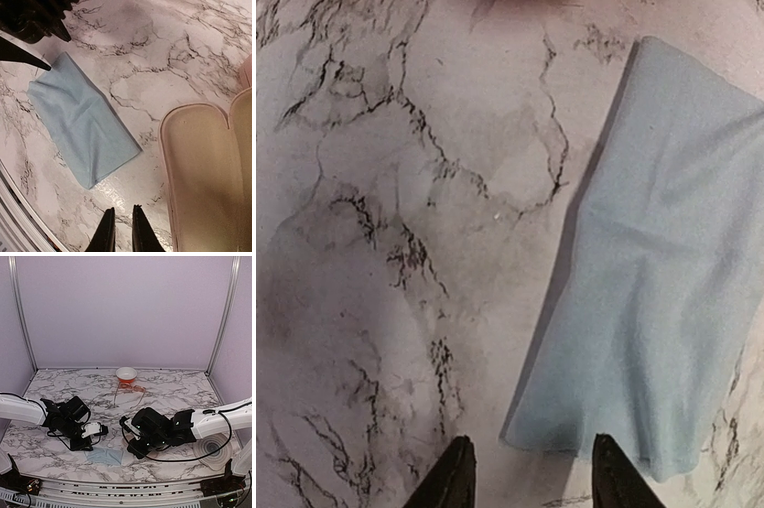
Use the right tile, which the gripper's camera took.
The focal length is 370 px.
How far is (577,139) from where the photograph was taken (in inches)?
4.17

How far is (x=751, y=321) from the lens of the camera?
10.2 centimetres

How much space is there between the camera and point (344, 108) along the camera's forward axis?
110mm

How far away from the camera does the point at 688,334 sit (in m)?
0.103

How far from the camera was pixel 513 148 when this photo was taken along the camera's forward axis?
0.107 m

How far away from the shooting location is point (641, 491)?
6.2 cm

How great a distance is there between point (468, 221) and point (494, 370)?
45 millimetres

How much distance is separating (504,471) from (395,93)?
0.127 meters

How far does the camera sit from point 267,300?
0.112 m

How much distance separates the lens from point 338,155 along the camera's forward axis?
11.0 centimetres

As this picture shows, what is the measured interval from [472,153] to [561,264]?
1.65 inches

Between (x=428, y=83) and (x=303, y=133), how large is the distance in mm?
47

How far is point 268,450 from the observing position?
112 mm

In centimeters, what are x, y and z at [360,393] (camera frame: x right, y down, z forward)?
(-4.9, 4.5, 11.0)

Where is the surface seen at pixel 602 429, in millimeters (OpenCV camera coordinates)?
(28, 55, 105)

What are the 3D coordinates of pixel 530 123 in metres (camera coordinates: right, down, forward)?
(0.006, -0.039, 0.107)

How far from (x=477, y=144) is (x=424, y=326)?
5.6 cm

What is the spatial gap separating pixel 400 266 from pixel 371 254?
11 millimetres
